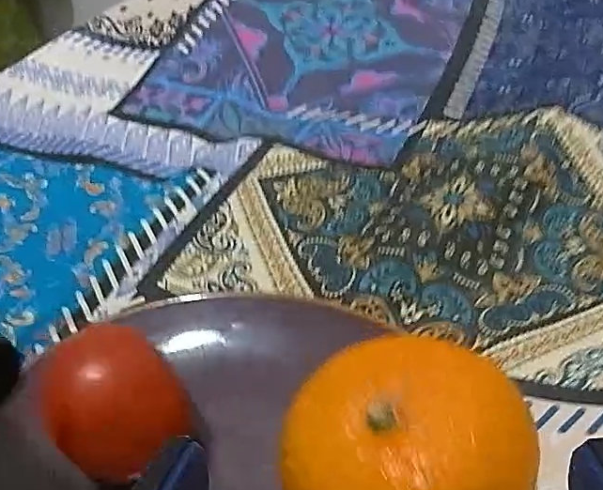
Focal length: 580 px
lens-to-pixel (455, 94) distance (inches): 14.0
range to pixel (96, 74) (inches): 15.9
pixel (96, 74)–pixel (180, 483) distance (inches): 14.8
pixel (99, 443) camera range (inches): 6.0
